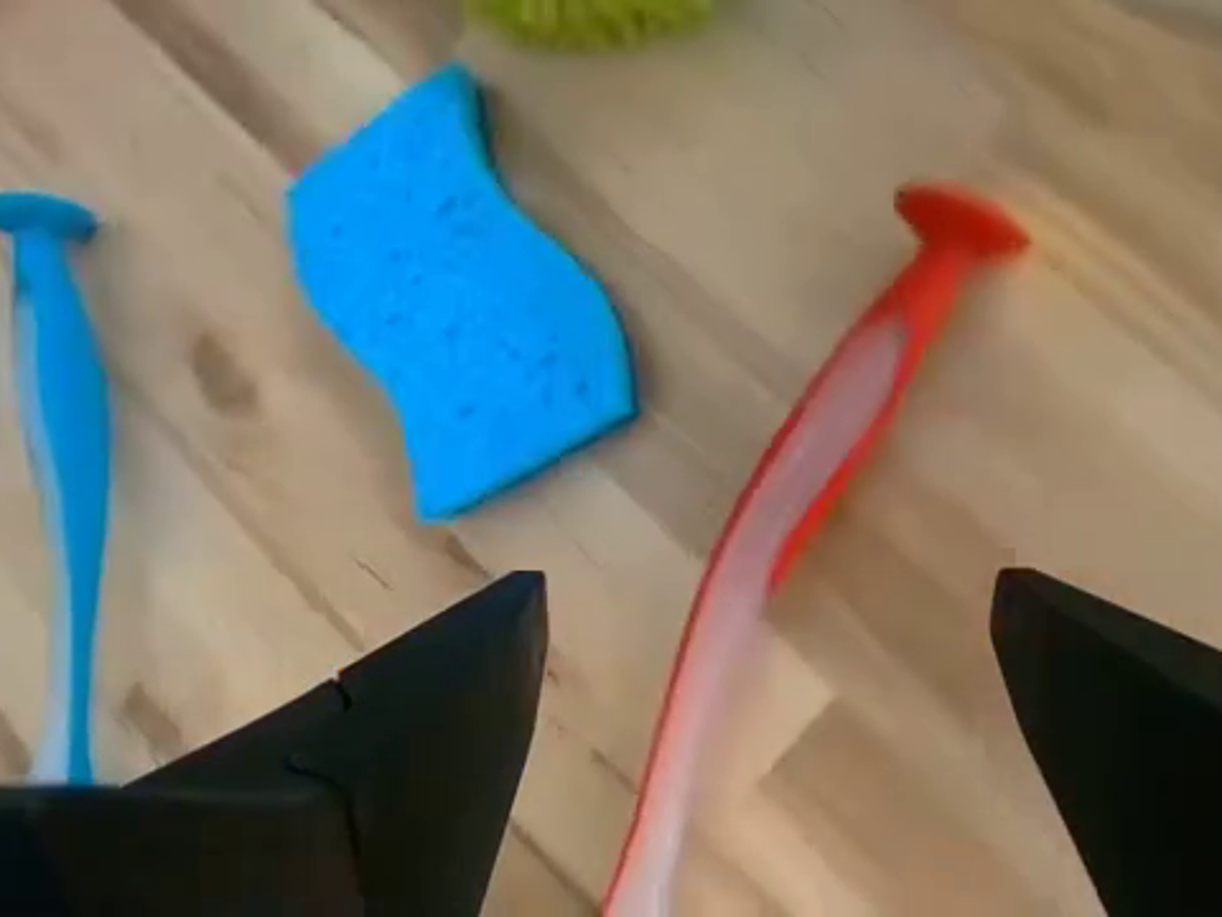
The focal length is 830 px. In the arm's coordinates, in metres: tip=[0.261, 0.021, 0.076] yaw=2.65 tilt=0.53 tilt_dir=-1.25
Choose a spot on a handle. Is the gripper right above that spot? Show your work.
Handle: pixel (813, 485)
Spot straight below the gripper: (904, 538)
Offset right in the picture ≈ -0.015 m
Offset up in the picture ≈ 0.013 m
Picture right, in the arm's axes = (cos(yaw), sin(yaw)) = (cos(2.65), sin(2.65)) = (-0.882, 0.472)
Picture up, in the arm's axes = (-sin(yaw), cos(yaw)) = (-0.472, -0.882)
Move = offset right × picture right + offset up × picture up = -0.015 × (-0.882, 0.472) + 0.013 × (-0.472, -0.882) = (0.007, -0.019) m
Target = tip + move = (0.261, 0.021) + (0.007, -0.019) = (0.268, 0.002) m
Length of the move = √(0.007² + (-0.019)²) = 0.02025 m
Lined up (within 0.02 m)? 0.02025 ≥ 0.02, so no
